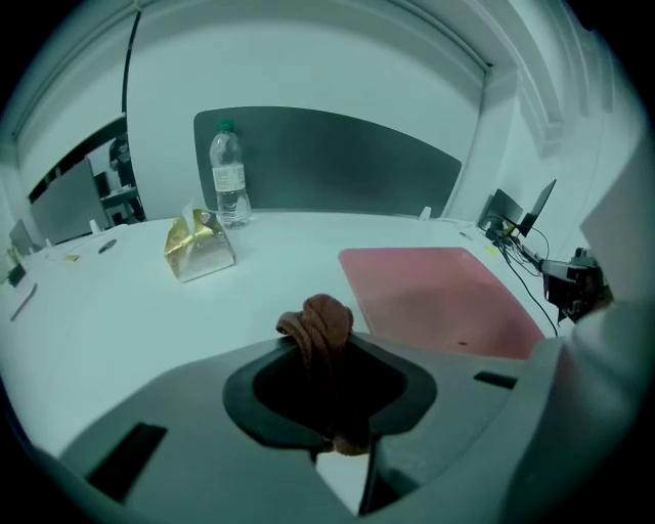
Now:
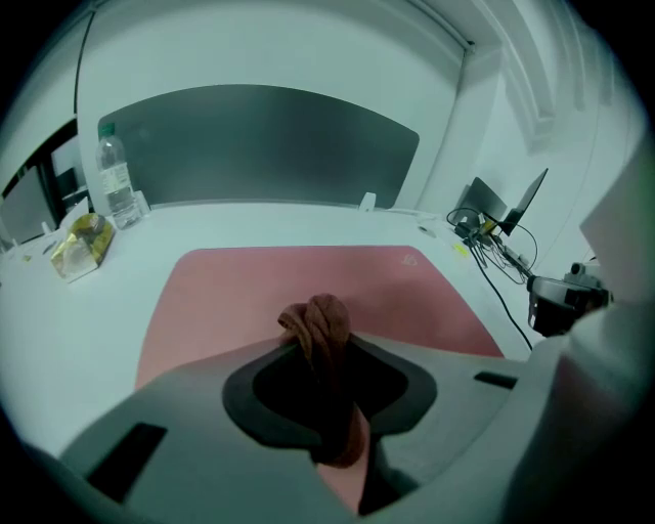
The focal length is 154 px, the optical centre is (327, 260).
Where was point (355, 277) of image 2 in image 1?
[446, 267]
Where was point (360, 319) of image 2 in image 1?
[459, 288]
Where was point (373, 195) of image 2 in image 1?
[428, 209]
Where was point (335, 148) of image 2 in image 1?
[411, 176]
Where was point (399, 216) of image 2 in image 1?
[443, 224]
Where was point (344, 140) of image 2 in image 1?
[417, 170]
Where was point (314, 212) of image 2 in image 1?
[395, 222]
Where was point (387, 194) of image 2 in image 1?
[437, 208]
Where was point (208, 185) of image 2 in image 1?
[317, 197]
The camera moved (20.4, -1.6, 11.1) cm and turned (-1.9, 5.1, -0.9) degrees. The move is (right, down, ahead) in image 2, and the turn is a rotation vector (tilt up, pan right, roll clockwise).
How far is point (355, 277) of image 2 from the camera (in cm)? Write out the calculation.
Match in image 1: (446, 267)
Lens distortion: too large to triangulate
Depth ≈ 21.5 cm
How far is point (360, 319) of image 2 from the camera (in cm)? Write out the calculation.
Match in image 1: (459, 288)
Lens distortion: too large to triangulate
Depth ≈ 16.5 cm
